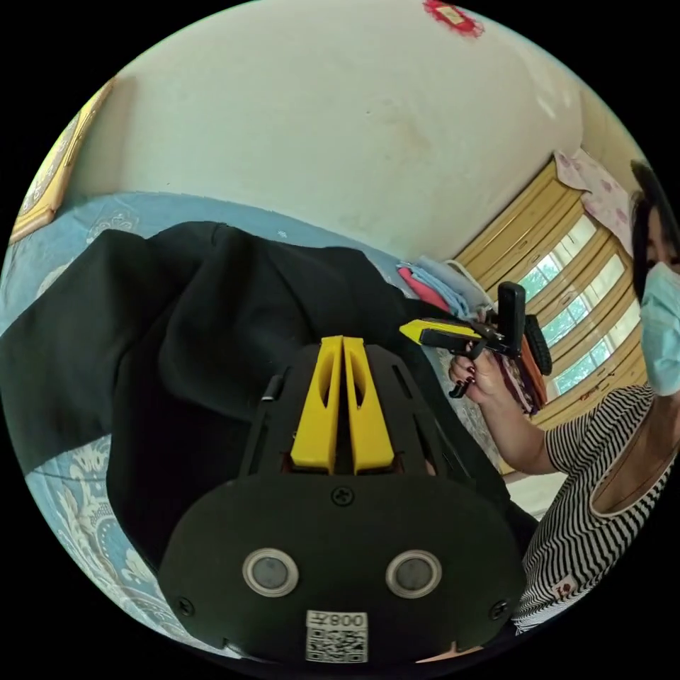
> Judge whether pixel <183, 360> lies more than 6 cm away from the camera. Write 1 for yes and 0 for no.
1
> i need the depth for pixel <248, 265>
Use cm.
19.1 cm
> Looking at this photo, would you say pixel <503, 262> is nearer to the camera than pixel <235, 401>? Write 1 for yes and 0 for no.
0
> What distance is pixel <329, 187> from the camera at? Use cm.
44.7 cm
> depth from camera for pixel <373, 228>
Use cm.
66.4 cm
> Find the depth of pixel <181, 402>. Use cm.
11.7 cm
